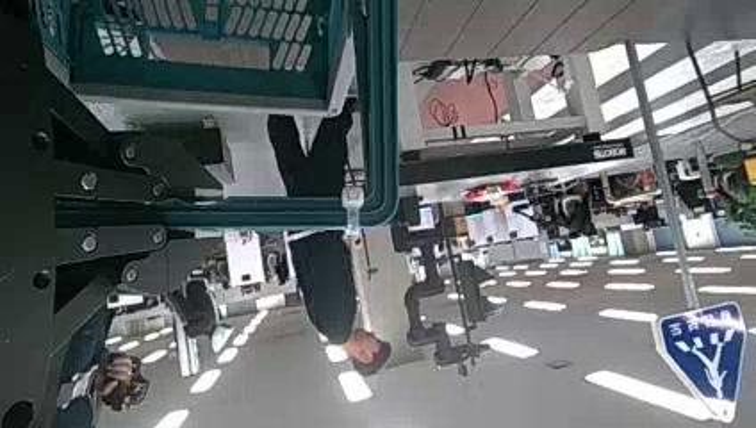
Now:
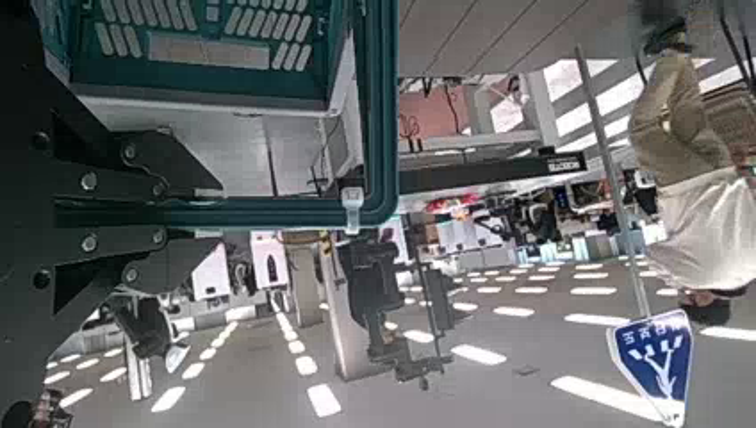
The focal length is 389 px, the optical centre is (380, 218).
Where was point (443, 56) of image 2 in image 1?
[512, 34]
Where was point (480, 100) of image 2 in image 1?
[520, 87]
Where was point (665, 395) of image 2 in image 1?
[715, 388]
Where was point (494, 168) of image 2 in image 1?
[534, 156]
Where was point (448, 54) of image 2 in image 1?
[518, 32]
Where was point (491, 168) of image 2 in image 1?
[530, 156]
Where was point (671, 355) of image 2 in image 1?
[721, 349]
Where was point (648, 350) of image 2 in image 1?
[696, 342]
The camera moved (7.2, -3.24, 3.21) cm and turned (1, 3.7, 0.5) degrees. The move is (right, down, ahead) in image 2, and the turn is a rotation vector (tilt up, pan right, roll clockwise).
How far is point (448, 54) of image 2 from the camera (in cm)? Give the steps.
In image 1: (518, 32)
Lens distortion: small
With the camera's turn undone = (518, 32) rotated by (-1, -3.7, -0.5) degrees = (488, 43)
Shift in x = 488 - 448 = 40 px
Pixels from centre = 488 - 380 = 108 px
Depth = (focal length * move right - pixels from centre * move ahead) / shift = (389 * 7.2 - 108 * 3.21) / 40 = (2800.8 - 346.68) / 40 = 2454.12 / 40 = 61.4 cm
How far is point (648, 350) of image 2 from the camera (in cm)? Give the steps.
In image 1: (696, 342)
Lens distortion: small
With the camera's turn undone = (696, 342) rotated by (-1, -3.7, -0.5) degrees = (659, 341)
Shift in x = 659 - 648 = 11 px
Pixels from centre = 659 - 380 = 279 px
Depth = (focal length * move right - pixels from centre * move ahead) / shift = (389 * 7.2 - 279 * 3.21) / 11 = (2800.8 - 895.59) / 11 = 1905.21 / 11 = 173.2 cm
